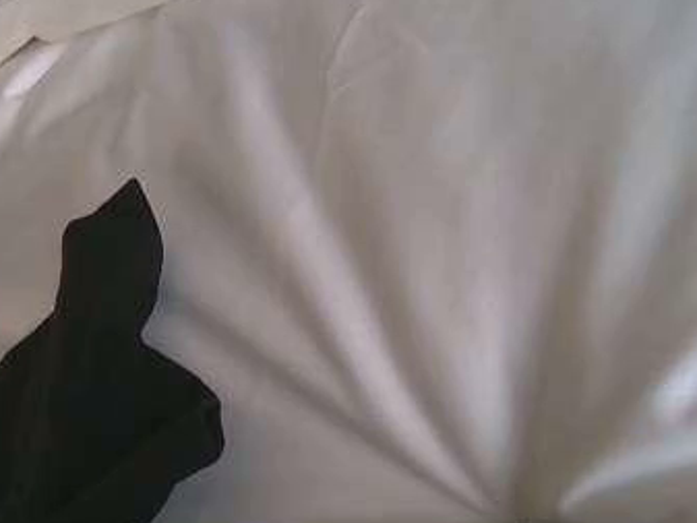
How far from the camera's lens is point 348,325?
241 millimetres

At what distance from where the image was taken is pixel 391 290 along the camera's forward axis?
240 mm

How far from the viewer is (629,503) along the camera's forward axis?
7.52 inches

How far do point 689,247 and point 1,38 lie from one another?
0.524m

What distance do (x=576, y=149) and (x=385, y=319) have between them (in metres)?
0.070

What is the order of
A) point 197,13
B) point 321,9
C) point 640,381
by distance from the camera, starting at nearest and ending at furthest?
1. point 640,381
2. point 321,9
3. point 197,13

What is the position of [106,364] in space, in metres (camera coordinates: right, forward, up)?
(-0.085, 0.278, -0.036)

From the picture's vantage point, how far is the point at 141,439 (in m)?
0.260

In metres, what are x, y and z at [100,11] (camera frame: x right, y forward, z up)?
(-0.146, 0.485, 0.146)

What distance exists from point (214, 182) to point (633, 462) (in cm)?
18.6

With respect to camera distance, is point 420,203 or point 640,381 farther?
point 420,203

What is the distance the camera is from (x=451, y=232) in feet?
0.788

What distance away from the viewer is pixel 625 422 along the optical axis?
196mm

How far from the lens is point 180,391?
26.2 centimetres

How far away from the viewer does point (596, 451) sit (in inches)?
7.78

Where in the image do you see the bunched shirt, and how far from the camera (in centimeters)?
(34,437), 28.6 centimeters

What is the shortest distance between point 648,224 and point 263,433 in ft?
0.391

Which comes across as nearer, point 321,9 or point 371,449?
point 371,449
